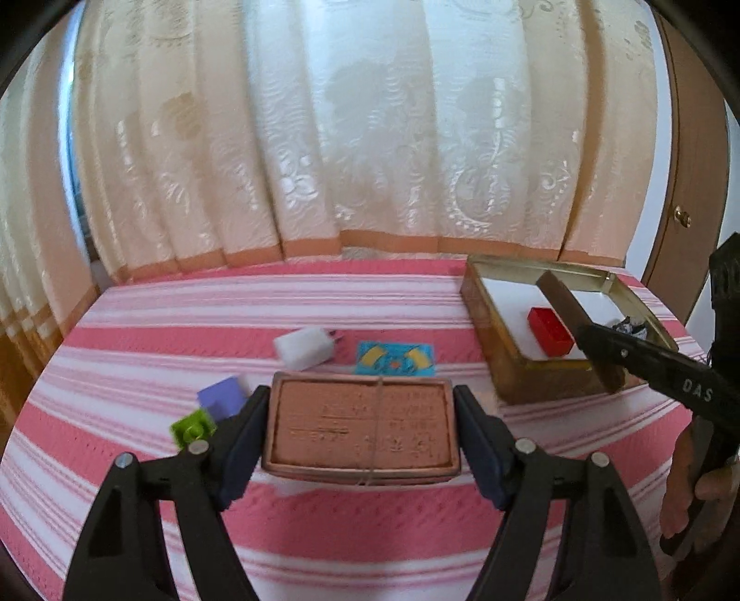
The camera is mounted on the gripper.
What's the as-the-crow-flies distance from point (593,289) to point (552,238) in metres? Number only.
0.126

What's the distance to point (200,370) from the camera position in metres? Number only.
0.251

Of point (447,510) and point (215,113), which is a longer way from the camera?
point (215,113)

